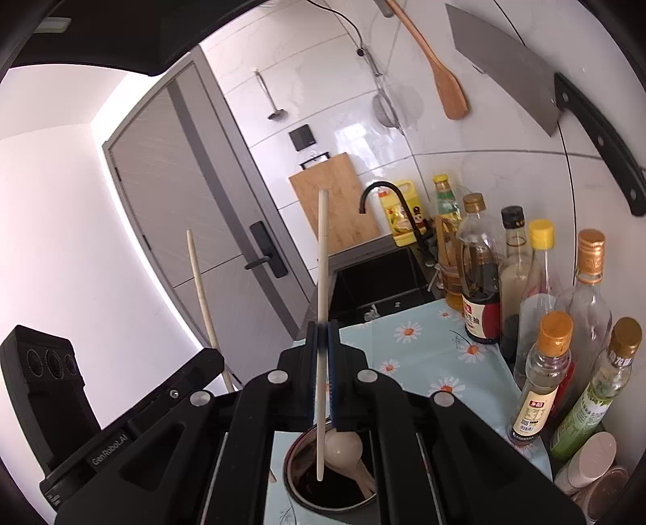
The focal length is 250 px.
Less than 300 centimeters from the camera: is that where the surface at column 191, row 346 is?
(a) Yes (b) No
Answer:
(a) Yes
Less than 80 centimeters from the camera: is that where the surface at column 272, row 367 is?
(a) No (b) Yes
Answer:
(a) No
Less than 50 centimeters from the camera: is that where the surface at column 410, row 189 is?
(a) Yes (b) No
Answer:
(b) No
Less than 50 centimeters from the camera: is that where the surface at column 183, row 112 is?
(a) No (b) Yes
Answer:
(a) No
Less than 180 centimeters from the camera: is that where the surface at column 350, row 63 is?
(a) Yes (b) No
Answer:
(a) Yes
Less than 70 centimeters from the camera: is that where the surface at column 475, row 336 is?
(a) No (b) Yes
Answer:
(b) Yes
